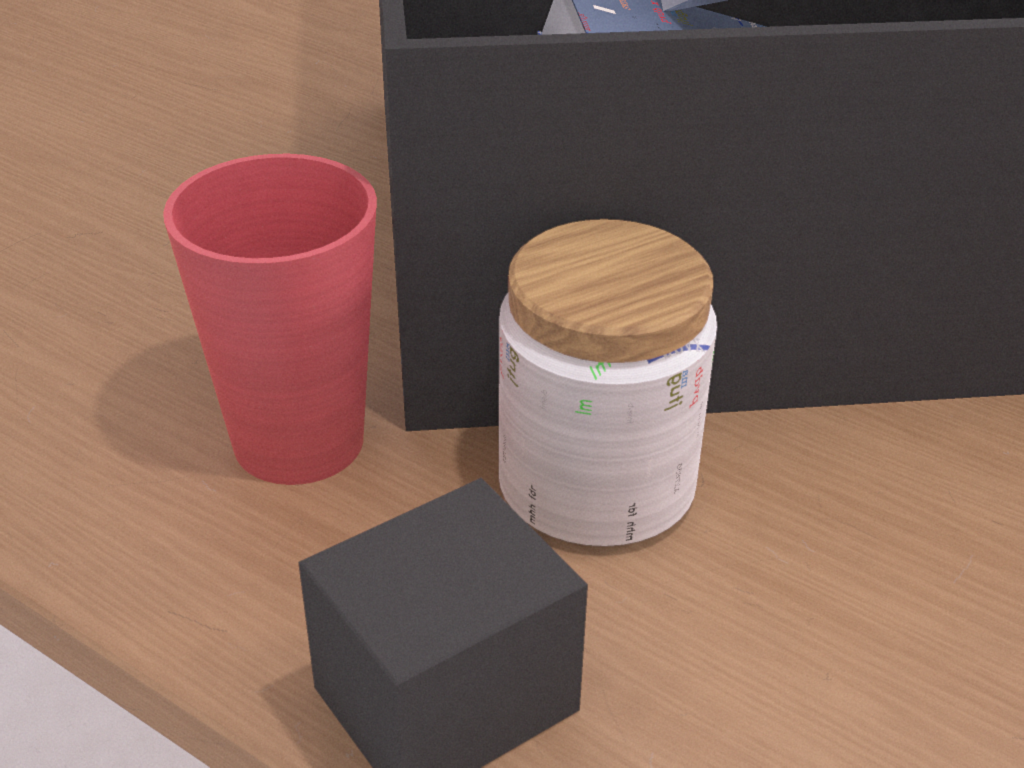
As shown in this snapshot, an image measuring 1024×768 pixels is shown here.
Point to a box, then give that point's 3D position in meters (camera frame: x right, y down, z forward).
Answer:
[445,633], at (-0.019, 0.073, 0.392)

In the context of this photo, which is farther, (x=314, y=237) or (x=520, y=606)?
(x=314, y=237)

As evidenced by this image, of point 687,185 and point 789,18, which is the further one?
point 789,18

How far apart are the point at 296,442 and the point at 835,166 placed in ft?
0.752

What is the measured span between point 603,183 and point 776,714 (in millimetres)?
198

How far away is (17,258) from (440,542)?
342 millimetres

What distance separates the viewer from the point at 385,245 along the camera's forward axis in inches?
26.40

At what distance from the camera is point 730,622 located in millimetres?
478

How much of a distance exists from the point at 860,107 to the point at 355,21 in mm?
480

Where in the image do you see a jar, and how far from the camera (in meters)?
[604,380], 0.452 meters

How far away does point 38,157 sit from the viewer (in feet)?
2.418

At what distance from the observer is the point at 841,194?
50.8 centimetres

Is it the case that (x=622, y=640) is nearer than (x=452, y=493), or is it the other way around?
(x=452, y=493)

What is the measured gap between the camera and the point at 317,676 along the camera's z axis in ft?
1.457

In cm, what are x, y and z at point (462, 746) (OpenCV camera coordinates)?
(-1.5, 11.2, 41.5)

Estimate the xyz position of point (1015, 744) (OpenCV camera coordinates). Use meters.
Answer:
(0.165, 0.118, 0.438)

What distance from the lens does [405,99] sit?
465 millimetres

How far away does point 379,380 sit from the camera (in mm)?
585

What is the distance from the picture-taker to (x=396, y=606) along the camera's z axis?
0.400 meters
